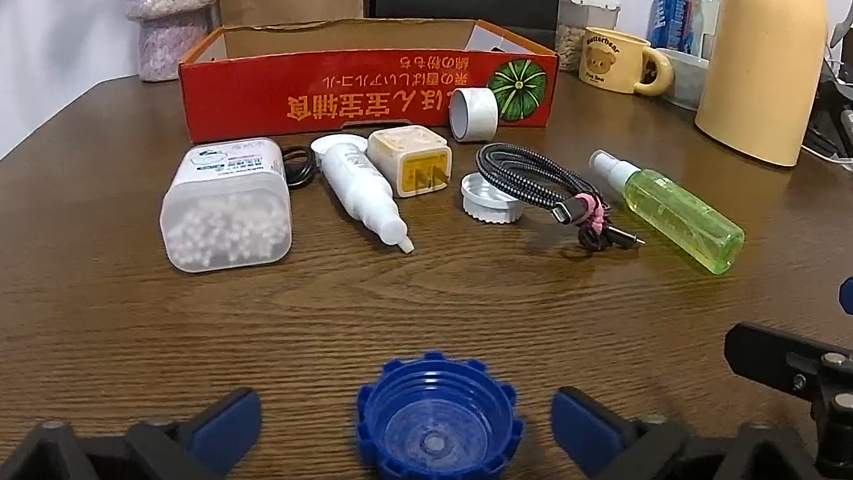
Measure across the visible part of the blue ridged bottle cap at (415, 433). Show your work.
Actual span ≈ 4.9 cm
Opposite edges: (359, 447), (514, 410)
Span in the image = √((514 - 359)² + (447 - 410)²) = 159 px
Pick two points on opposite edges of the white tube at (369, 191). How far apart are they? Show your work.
Actual span ≈ 2.8 cm
Opposite edges: (343, 206), (387, 182)
Span in the image = √((387 - 343)² + (206 - 182)²) = 50 px
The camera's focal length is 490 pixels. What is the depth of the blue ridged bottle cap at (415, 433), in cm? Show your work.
Depth = focal length × actual span / span in the image = 490 × 4.9 / 159 = 15.1 cm
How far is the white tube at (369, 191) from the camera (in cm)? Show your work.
Depth = focal length × actual span / span in the image = 490 × 2.8 / 50 = 27.4 cm
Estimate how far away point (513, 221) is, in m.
0.291
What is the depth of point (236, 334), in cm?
20.7
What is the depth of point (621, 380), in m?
0.192
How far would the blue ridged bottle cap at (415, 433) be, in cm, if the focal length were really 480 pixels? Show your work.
Depth = focal length × actual span / span in the image = 480 × 4.9 / 159 = 14.8 cm
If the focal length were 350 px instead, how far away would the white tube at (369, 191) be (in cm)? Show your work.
Depth = focal length × actual span / span in the image = 350 × 2.8 / 50 = 19.6 cm
